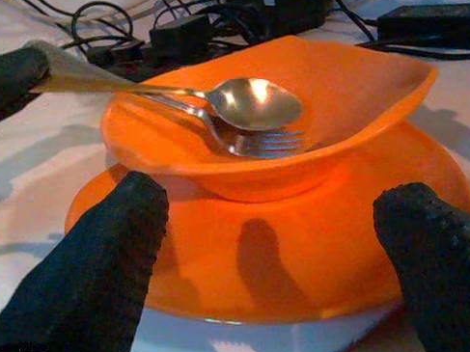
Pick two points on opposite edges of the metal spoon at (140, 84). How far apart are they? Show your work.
Real size ≈ 15.8 cm
Edges: (50, 69), (300, 112)
Size in the image = √((300 - 50)² + (112 - 69)²) = 254 px
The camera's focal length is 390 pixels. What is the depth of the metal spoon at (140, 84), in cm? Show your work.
Depth = focal length · real size / size in the image = 390 · 15.8 / 254 = 24.3 cm
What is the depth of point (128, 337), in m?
0.075
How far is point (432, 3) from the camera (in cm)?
44.7
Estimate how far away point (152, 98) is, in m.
0.263
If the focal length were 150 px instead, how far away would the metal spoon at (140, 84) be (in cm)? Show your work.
Depth = focal length · real size / size in the image = 150 · 15.8 / 254 = 9.3 cm
